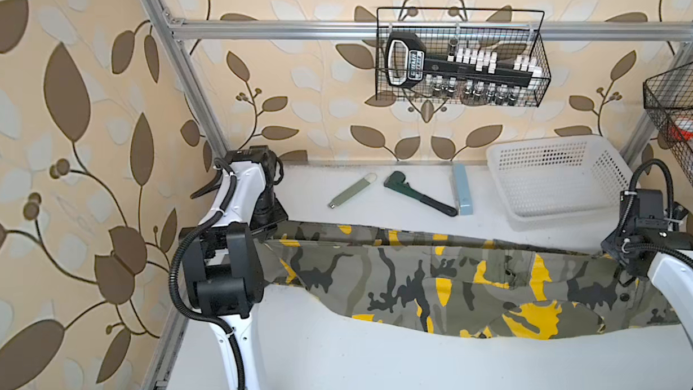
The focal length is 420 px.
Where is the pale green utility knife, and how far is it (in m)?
(351, 191), 1.164 m
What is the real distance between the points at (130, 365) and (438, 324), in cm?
63.8
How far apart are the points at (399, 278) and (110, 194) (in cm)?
60.0
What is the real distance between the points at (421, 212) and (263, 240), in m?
0.418
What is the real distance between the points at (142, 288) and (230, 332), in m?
0.415
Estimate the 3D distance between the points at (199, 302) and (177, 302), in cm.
8.4
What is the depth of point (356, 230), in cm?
107.1
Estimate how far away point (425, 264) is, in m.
0.931
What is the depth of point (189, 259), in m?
0.569
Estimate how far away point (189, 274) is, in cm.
57.7
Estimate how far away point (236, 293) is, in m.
0.586
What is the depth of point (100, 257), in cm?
75.5
